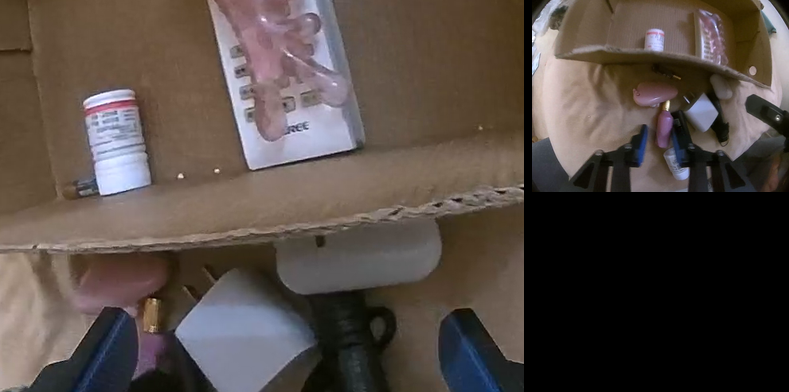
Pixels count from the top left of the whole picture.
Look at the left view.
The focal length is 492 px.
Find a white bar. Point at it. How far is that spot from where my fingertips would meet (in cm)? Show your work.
Where the fingertips would meet: at (296, 322), depth: about 12.9 cm
White bar: at (360, 262), depth: about 15.6 cm
Forward = object depth - fingertip depth = 15.6 - 12.9 = 2.7 cm
Right of the fingertips: about 2.1 cm
Down from the fingertips: about -1.2 cm
Total distance = sqrt(forward^2 + right^2 + down^2) = sqrt(2.7^2 + 2.1^2 + (-1.2)^2) = 3.6 cm
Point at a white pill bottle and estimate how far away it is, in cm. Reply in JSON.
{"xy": [116, 140], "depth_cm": 21.3}
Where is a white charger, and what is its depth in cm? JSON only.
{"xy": [244, 344], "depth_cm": 17.0}
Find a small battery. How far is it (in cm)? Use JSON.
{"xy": [79, 185], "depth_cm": 25.2}
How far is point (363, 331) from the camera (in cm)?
16.6
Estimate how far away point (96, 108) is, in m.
0.214
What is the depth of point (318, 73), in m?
0.167
